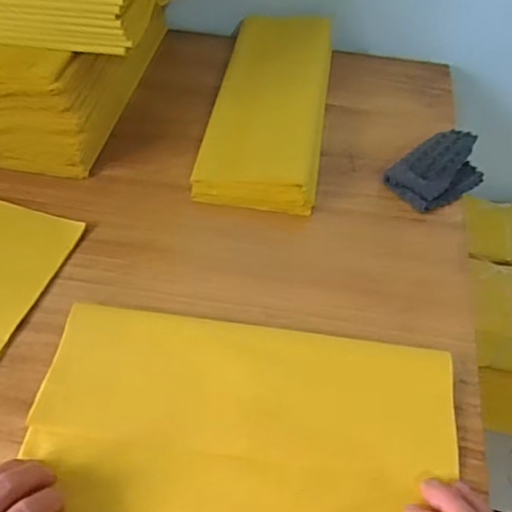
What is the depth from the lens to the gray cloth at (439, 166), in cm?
58.8
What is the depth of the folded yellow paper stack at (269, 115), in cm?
64.6
